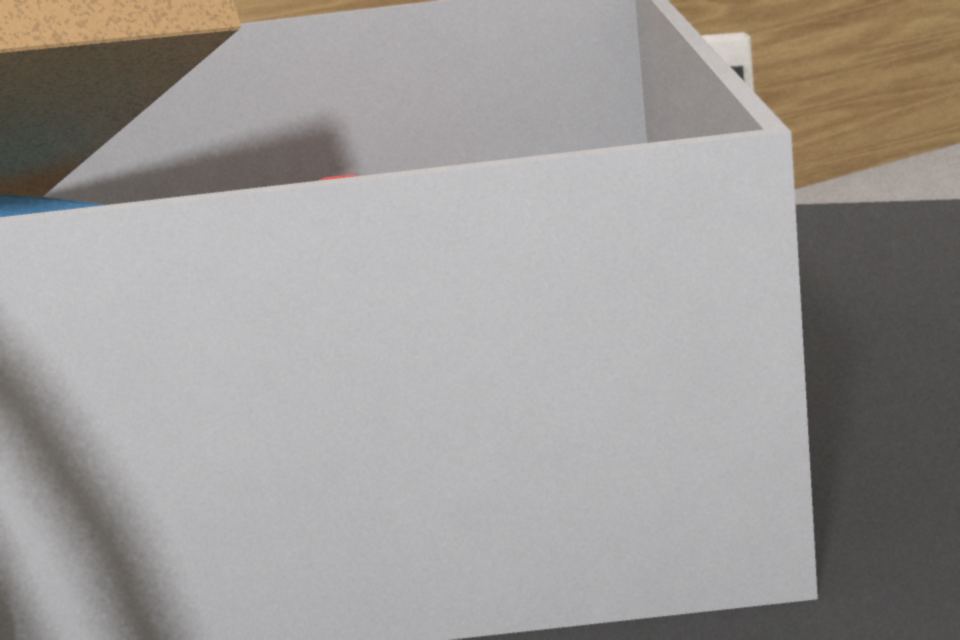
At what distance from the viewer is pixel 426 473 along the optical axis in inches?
16.30

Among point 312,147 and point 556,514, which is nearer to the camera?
point 556,514

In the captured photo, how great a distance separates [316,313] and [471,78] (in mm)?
298

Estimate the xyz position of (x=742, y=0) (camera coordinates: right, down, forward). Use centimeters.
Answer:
(64.4, -78.3, 416.7)

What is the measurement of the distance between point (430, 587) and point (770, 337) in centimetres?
10.4

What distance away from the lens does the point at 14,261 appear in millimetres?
396

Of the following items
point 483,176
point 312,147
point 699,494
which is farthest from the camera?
point 312,147

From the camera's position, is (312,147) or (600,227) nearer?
(600,227)

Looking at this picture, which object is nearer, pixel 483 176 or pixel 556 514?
pixel 483 176

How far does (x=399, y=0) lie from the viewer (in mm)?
3692

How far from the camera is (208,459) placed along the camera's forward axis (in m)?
0.412

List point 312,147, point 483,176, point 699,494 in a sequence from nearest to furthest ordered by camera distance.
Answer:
point 483,176 → point 699,494 → point 312,147

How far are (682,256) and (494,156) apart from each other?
0.300 meters

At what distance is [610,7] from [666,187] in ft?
0.968

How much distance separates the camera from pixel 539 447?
41.3 cm

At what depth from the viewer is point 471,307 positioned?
0.401 m

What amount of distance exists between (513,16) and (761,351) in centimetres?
30.1

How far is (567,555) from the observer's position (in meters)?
0.422

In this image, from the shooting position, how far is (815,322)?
24.55 inches

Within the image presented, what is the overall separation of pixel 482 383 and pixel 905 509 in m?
0.138

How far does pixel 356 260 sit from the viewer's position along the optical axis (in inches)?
15.63

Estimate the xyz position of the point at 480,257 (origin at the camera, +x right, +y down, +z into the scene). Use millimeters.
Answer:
(0, -15, 397)

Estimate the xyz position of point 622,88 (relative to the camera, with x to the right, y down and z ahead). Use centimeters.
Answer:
(5.7, -9.3, 68.3)
